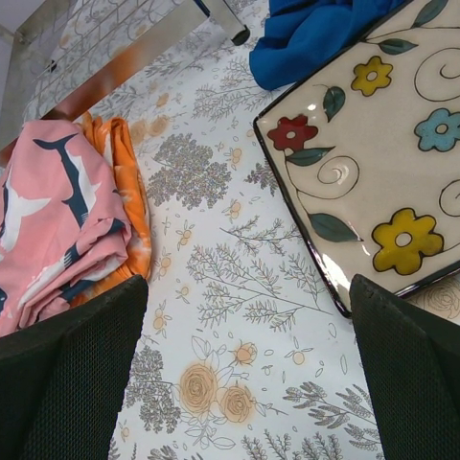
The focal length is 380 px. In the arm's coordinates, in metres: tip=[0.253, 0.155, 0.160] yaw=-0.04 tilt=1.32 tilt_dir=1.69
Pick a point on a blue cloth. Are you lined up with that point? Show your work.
Blue cloth: pixel (309, 31)
Spot straight below the gripper: (356, 330)
Error right in the picture ~ -0.004 m
Error up in the picture ~ 0.256 m
Picture right, in the arm's axes = (cos(yaw), sin(yaw)) = (cos(-0.04), sin(-0.04)) = (0.999, -0.040)
Picture up, in the arm's axes = (-sin(yaw), cos(yaw)) = (0.040, 0.999)
Move = error right * picture right + error up * picture up = -0.004 * (0.999, -0.040) + 0.256 * (0.040, 0.999) = (0.006, 0.256) m
Goal = tip + move = (0.253, 0.155) + (0.006, 0.256) = (0.259, 0.411) m
Length of the move = sqrt(0.006**2 + 0.256**2) = 0.256 m
Lined up (within 0.02 m)? 0.256 >= 0.02, so no
